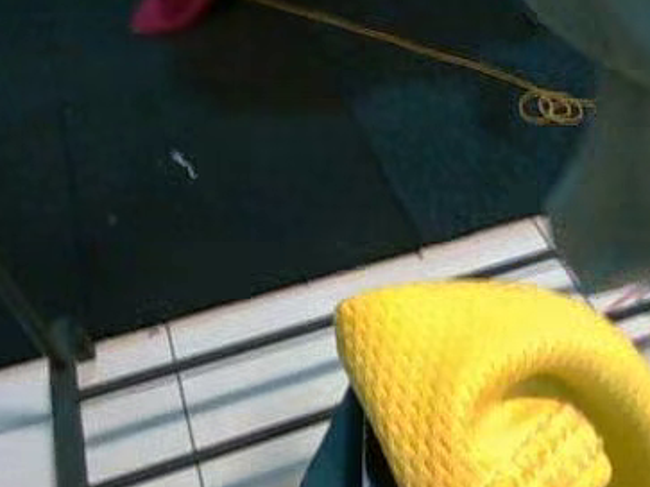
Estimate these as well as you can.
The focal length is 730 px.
| deeper of the surface at [393, 416] and the surface at [475, 235] | the surface at [475, 235] |
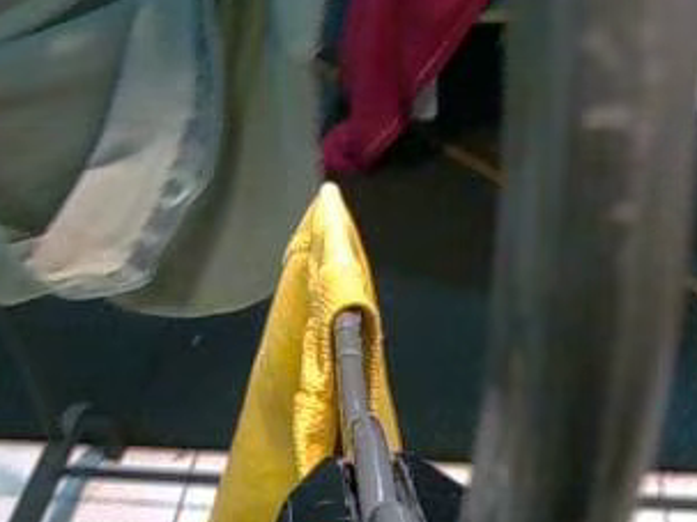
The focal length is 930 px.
| deeper of the surface at [557, 14] and the surface at [1, 111] | the surface at [1, 111] |
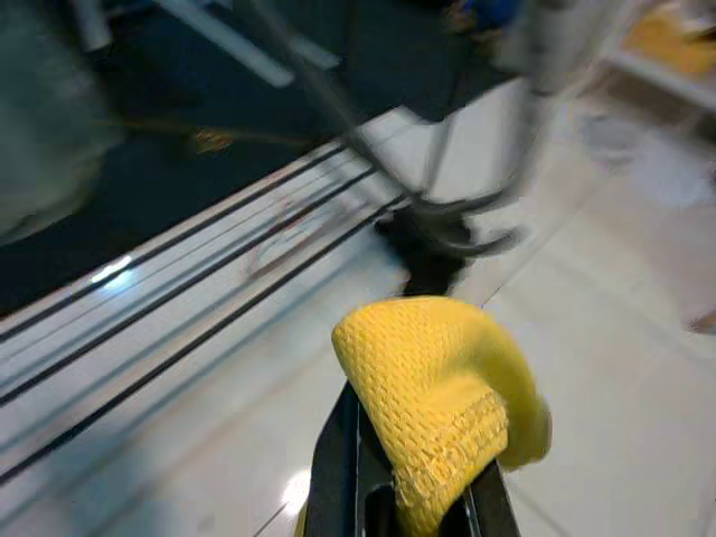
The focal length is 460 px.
| deeper of the surface at [401, 278] and the surface at [182, 404] | the surface at [401, 278] |
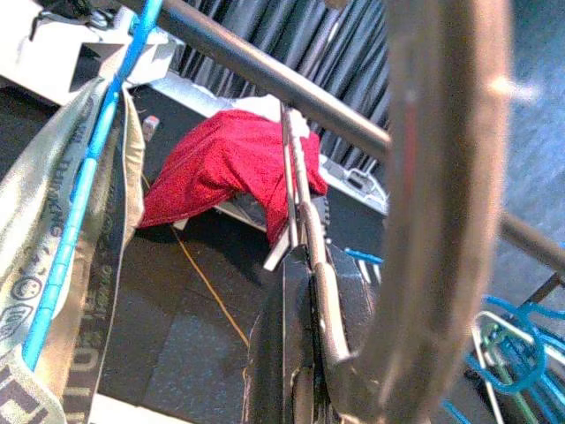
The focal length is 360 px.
| deeper of the surface at [462, 144] and the surface at [156, 395] | the surface at [156, 395] |
